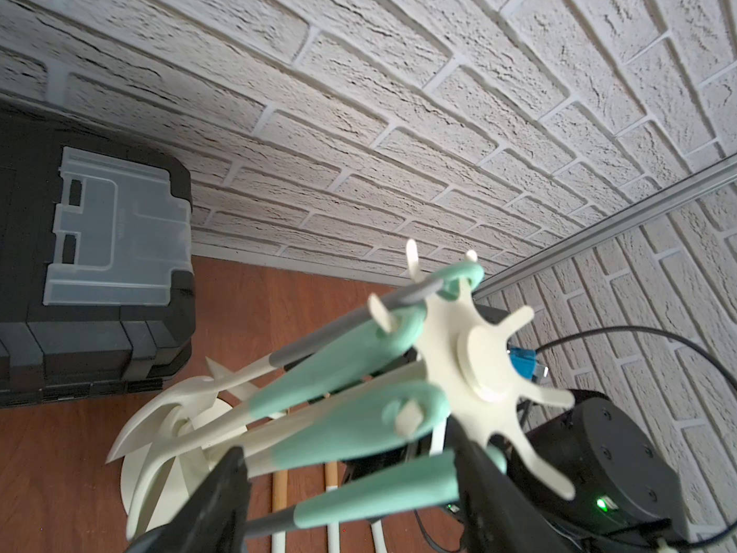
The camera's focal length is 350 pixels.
**Which way is the black toolbox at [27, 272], left or right of the gripper jaws?**
left

**Along the gripper's forward direction, how far do the fingertips have left to the black toolbox (cm)? Just the number.**
15.2

